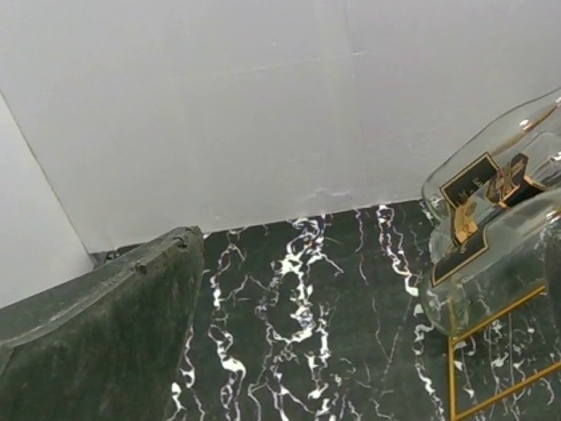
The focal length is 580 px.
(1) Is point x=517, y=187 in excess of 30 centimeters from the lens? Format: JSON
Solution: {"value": true}
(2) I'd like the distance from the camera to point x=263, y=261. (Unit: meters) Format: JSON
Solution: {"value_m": 0.770}
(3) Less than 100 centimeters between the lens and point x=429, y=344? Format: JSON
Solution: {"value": true}
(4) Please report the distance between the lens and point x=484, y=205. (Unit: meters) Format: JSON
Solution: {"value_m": 0.600}
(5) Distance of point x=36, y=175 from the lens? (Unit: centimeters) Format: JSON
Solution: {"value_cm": 77.8}
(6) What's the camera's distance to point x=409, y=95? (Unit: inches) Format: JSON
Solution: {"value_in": 28.2}
